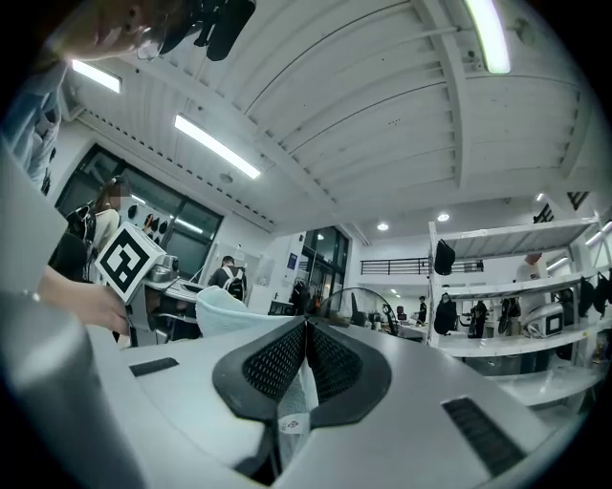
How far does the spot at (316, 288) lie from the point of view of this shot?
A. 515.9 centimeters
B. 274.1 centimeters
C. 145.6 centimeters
A.
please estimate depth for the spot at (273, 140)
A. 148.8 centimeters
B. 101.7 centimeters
A.
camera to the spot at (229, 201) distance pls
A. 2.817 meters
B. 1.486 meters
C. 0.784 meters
A.
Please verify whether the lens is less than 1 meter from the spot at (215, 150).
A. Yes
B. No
B.
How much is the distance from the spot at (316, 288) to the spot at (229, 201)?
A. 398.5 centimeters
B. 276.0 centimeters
A.
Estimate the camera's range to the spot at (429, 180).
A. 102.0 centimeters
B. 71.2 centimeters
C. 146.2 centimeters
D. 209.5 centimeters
C.
